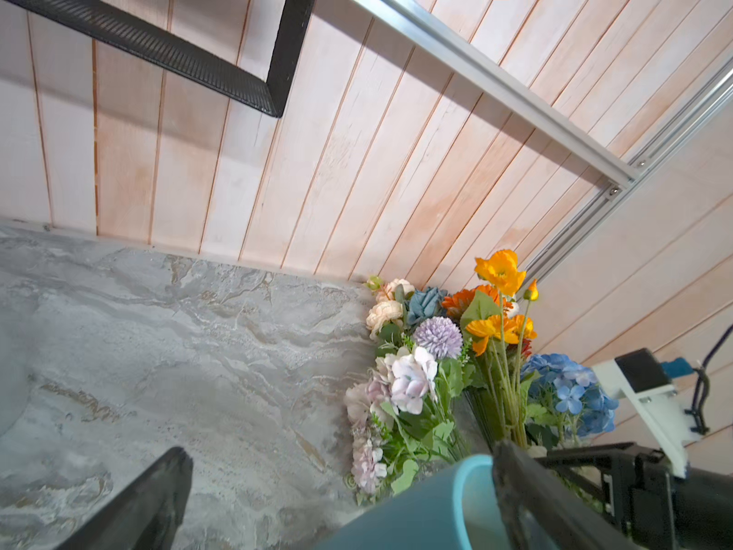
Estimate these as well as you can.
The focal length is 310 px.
Measured from the camera, the closer of the spot at (329, 129) and the spot at (529, 364) is the spot at (329, 129).
From the viewpoint of this photo, the spot at (617, 156) is 68.2 cm away.
When the spot at (393, 310) and the spot at (110, 384) are compared by camera distance, the farther is the spot at (393, 310).
The spot at (488, 343) sits 47.4 cm from the camera.
The camera is separated from the spot at (309, 152) by 46.3 cm.
Measured in 3D, the distance from the spot at (488, 343) to the spot at (329, 129) is 37.7 cm.
The direct distance between the spot at (309, 152) and the spot at (110, 384) works out to 36.7 cm.
